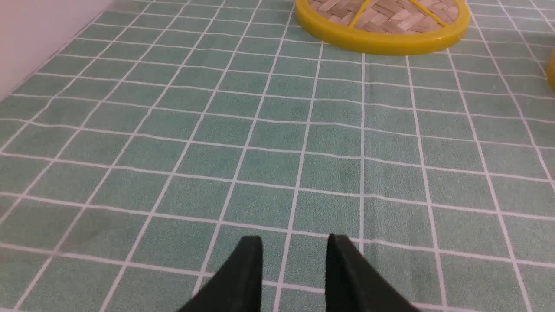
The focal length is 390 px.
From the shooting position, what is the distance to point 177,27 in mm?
494

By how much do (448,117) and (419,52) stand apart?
4.61 inches

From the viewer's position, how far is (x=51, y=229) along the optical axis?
26.6 centimetres

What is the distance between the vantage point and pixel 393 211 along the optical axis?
28.1 cm

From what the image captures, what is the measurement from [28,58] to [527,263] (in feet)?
1.595

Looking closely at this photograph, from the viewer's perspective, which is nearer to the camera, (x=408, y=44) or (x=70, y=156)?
(x=70, y=156)

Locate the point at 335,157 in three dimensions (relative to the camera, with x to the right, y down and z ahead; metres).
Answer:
(0.046, -0.002, 0.321)

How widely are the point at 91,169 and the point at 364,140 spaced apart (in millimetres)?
224

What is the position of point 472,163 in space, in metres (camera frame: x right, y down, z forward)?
(0.156, 0.002, 0.318)

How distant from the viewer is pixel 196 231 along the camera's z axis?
0.267 meters

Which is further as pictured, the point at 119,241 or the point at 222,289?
the point at 119,241

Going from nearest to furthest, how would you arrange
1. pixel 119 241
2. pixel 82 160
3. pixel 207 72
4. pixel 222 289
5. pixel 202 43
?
pixel 222 289 → pixel 119 241 → pixel 82 160 → pixel 207 72 → pixel 202 43

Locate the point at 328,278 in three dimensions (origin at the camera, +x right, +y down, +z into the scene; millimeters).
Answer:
(14, 33, 110)

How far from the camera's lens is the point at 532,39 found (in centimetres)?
48.4

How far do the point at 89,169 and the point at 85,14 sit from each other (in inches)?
11.29

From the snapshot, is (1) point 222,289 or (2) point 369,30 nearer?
(1) point 222,289

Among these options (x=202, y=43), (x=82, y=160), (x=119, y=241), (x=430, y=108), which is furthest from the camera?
(x=202, y=43)

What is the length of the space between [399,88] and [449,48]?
11.6 centimetres

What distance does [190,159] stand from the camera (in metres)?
0.318

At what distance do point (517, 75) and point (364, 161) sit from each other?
22.9 centimetres

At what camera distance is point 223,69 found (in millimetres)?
421

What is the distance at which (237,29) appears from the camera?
0.495 m

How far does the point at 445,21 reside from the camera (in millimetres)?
465
